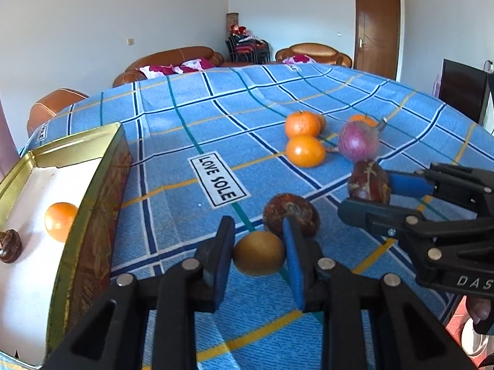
<question>Would a 3 inches slot accommodate the orange seen at [305, 151] widthwise?</question>
<answer>yes</answer>
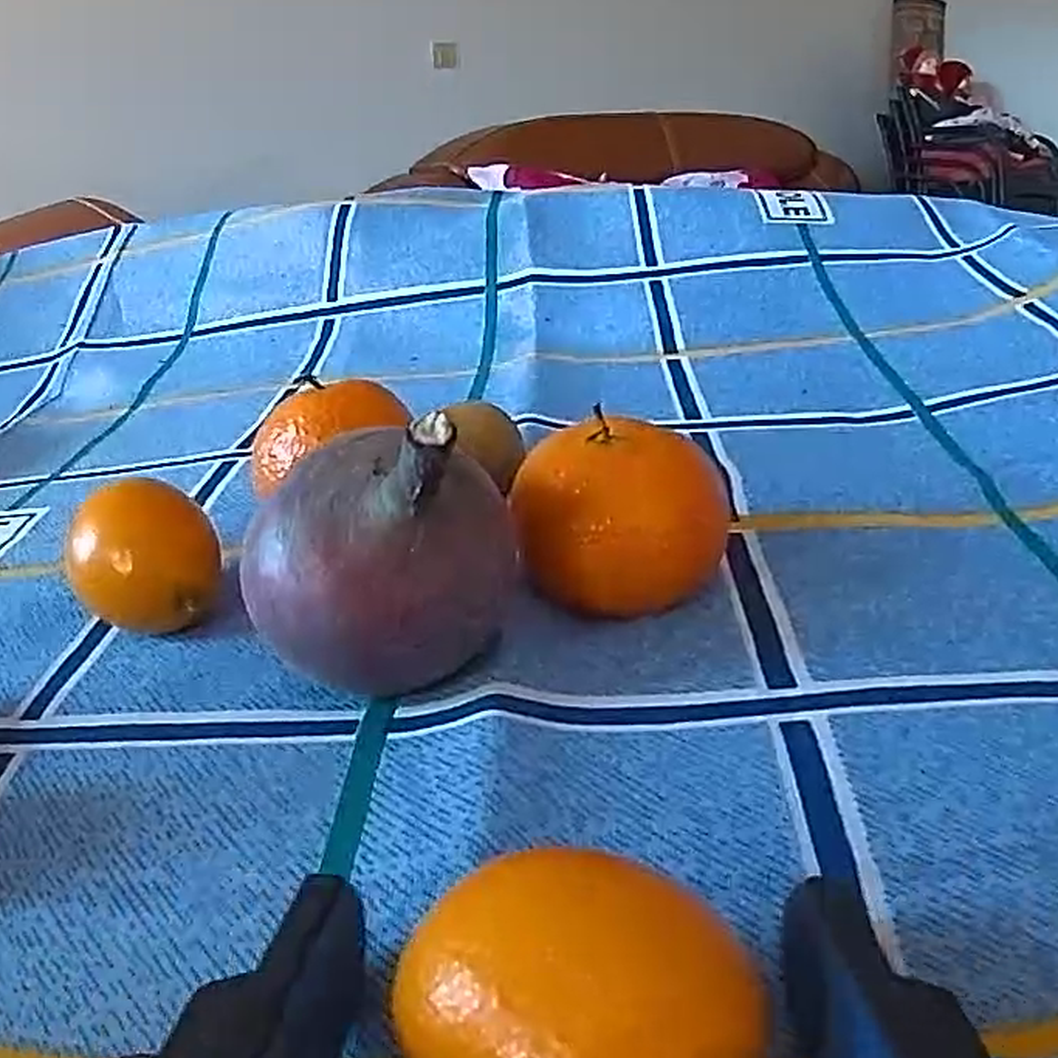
<question>Would a 3 inches slot accommodate the purple fruit seen at [380, 567] widthwise?</question>
<answer>yes</answer>
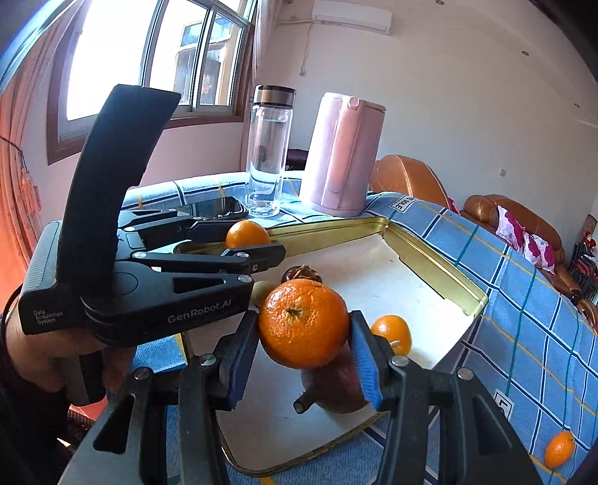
<question>Would a 3 inches slot accommodate the small orange seen at [304, 317] widthwise?</question>
<answer>yes</answer>
